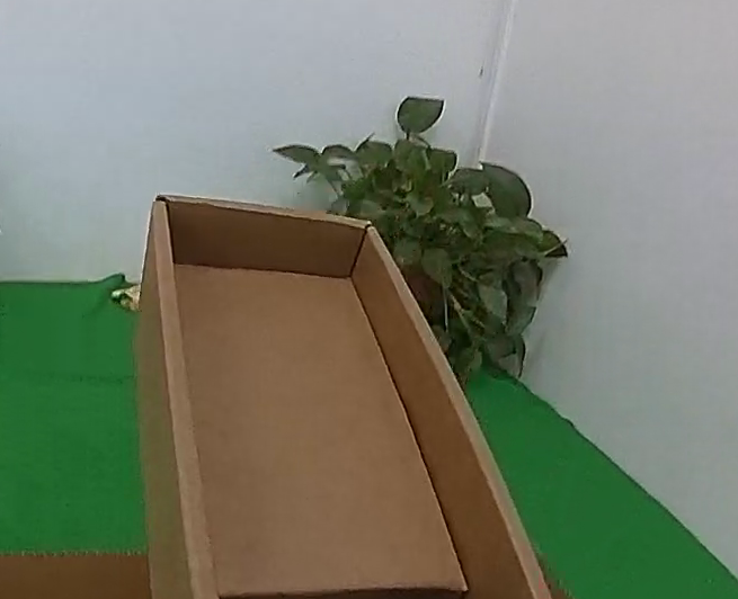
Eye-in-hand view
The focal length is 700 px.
From the camera, how far is the long cardboard tray located at (x=305, y=423)? [centimetres]
18.9
How far is point (x=163, y=123) from me, looking through this camera? [centimetres]
109.5
Between point (x=668, y=43) and point (x=357, y=552), which is nearer the lens?
point (x=357, y=552)
What's the range from the camera to point (x=61, y=16)? [centimetres]
96.9
Can you tell how far point (x=570, y=143) is from the camera? [centimetres]
109.3
